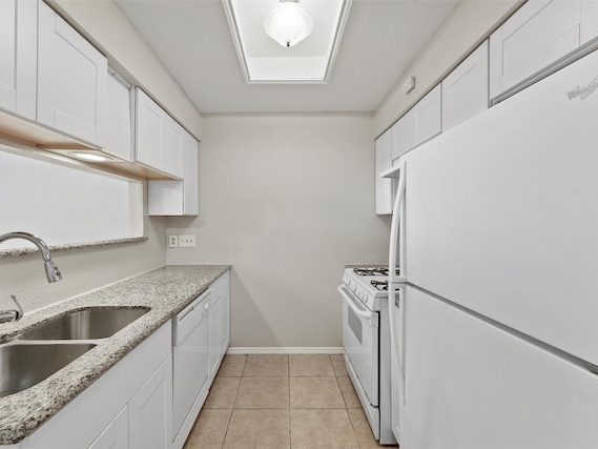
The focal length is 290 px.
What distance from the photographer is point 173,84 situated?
2.23 m

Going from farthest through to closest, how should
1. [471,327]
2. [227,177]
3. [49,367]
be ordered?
[227,177] > [49,367] > [471,327]

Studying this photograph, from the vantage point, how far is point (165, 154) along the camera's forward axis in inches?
83.1

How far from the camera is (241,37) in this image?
180cm

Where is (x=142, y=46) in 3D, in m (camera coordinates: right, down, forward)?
(-0.95, -1.07, 1.72)

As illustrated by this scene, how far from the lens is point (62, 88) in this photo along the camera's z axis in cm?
111

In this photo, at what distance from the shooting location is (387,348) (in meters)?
1.75

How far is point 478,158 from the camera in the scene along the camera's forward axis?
84 centimetres

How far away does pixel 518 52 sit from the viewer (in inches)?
46.9

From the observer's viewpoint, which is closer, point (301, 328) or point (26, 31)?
point (26, 31)

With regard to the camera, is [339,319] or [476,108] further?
[339,319]

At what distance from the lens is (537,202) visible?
2.16 ft

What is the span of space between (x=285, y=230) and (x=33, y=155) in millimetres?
2021

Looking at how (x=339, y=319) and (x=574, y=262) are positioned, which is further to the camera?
(x=339, y=319)

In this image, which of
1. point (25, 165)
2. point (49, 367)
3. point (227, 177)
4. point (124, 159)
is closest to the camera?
point (49, 367)

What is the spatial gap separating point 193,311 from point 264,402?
969mm

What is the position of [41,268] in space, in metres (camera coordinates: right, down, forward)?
(-1.24, 0.21, 1.35)

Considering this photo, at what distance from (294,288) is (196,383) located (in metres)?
1.34

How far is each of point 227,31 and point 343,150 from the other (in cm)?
160

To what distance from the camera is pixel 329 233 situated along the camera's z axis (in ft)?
9.76

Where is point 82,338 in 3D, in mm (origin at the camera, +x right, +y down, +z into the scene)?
(-1079, 564, 1398)

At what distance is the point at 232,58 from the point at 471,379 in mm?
2149

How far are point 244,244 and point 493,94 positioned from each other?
2287 millimetres
